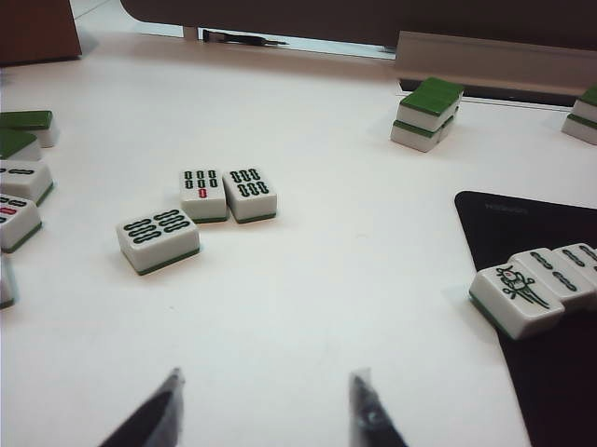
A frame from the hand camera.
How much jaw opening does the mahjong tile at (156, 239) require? 5 centimeters
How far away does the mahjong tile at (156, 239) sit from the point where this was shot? 27 centimeters
